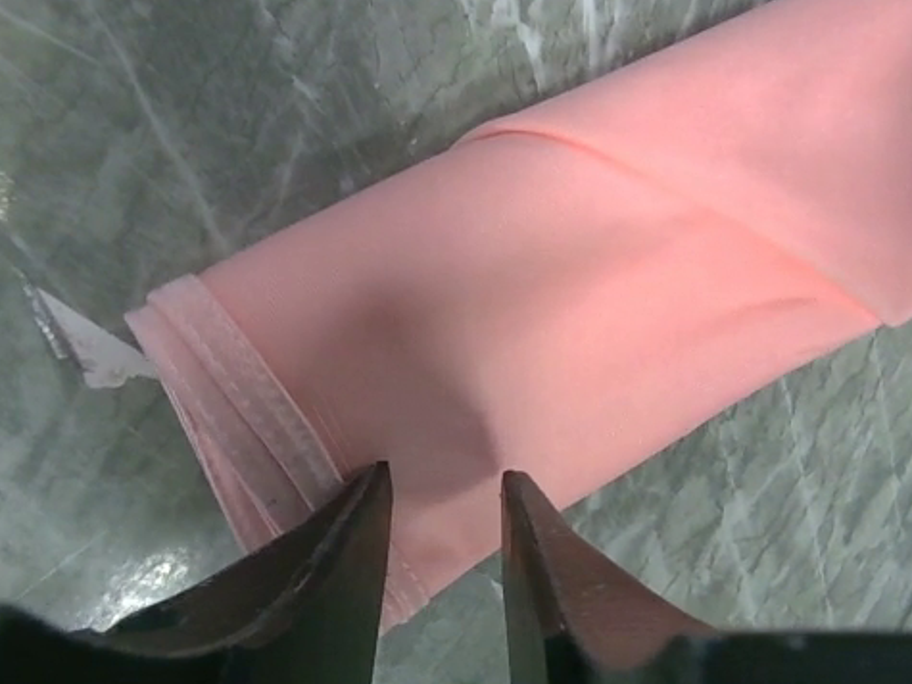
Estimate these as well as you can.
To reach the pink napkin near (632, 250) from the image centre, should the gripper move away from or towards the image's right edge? towards
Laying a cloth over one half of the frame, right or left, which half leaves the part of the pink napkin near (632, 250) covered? right
